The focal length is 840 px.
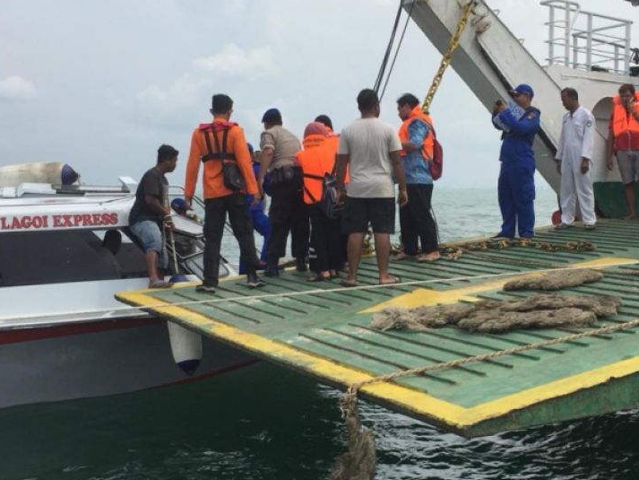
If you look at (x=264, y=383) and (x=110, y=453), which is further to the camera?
(x=264, y=383)

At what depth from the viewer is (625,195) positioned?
416 inches

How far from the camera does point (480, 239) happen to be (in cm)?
868

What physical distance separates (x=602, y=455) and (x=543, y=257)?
206 centimetres

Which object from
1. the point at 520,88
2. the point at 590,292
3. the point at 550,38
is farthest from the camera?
the point at 550,38

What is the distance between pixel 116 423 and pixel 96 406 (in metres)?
0.42

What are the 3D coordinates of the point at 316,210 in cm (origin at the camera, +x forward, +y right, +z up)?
(720, -2, 25)

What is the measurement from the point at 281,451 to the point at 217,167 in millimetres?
2272

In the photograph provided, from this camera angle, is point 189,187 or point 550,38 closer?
point 189,187

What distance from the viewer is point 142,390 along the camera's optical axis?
26.0 ft

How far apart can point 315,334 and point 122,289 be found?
3111mm

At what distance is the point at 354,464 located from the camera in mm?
3845

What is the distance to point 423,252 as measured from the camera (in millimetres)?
8023

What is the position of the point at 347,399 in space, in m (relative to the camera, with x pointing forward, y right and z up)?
(3.88, 0.13, -0.73)

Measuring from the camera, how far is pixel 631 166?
32.3 feet

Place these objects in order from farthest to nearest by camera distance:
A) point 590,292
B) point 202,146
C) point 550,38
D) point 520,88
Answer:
point 550,38 → point 520,88 → point 202,146 → point 590,292

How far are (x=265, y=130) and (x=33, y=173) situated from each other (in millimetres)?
2949

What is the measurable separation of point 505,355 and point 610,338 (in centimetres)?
64

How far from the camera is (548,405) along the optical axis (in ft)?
11.4

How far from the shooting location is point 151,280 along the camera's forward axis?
24.8ft

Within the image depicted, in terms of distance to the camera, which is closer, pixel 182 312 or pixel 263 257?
pixel 182 312

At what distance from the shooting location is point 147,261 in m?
7.67

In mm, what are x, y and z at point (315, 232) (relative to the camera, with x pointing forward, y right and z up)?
(7324, -28, 64)
